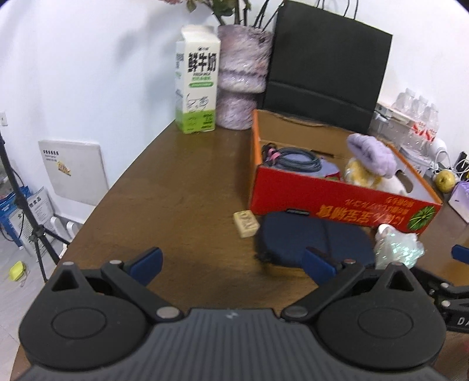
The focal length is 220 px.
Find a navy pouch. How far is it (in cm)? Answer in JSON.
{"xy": [308, 237], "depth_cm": 21.6}
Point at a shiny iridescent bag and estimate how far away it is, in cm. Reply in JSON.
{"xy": [398, 251], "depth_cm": 19.4}
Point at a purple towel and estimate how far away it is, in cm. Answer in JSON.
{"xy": [372, 155], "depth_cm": 28.5}
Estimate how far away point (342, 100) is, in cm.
40.8
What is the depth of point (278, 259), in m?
0.20
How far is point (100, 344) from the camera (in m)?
0.04
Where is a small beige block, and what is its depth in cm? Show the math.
Position in the image: (247, 223)
Opposite edges: (241, 210), (252, 236)
Apparent size = √((252 − 241)² + (236 − 210)²) = 28 px
Actual size ≈ 3.4 cm
Depth = focal length × actual size ÷ apparent size = 220 × 3.4 ÷ 28 = 26.7 cm
